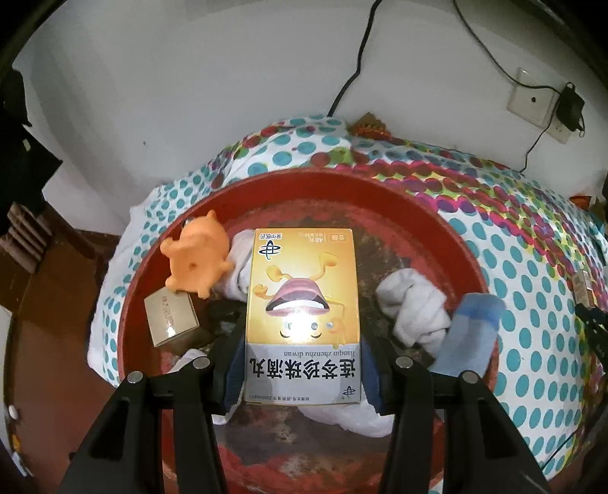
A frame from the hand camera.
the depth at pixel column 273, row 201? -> From the lens, pixel column 273, row 201 is about 258 millimeters away.
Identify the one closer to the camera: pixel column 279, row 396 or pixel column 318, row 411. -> Checking pixel column 279, row 396 against pixel column 318, row 411, the one with less depth is pixel column 279, row 396.
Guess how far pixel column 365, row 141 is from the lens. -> Looking through the camera, pixel column 365, row 141 is about 323 millimeters away.
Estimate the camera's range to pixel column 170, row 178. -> Along the camera's viewing axis, pixel column 170, row 178 is 534 millimeters out.
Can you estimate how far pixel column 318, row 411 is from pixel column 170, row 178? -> A string stretched from pixel column 170, row 178 to pixel column 318, row 411 would measure 632 millimeters.
